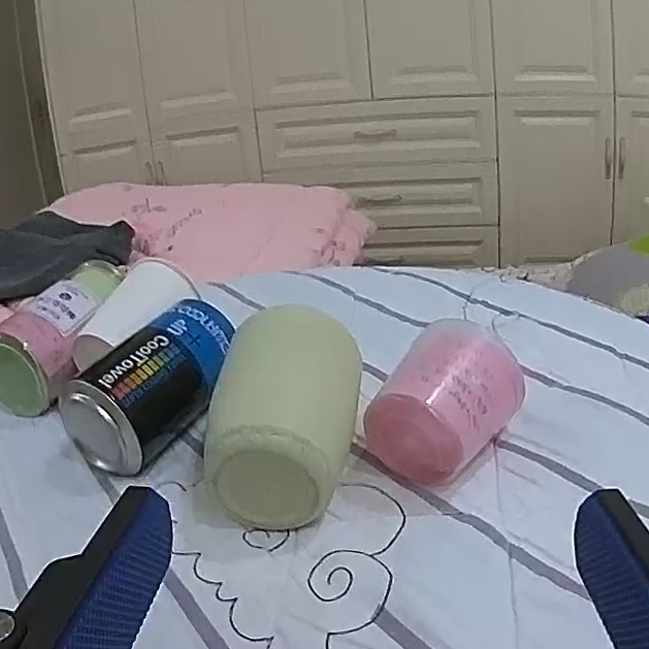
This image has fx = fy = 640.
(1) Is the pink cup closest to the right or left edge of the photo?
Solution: right
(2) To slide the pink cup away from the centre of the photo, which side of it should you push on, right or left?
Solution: left
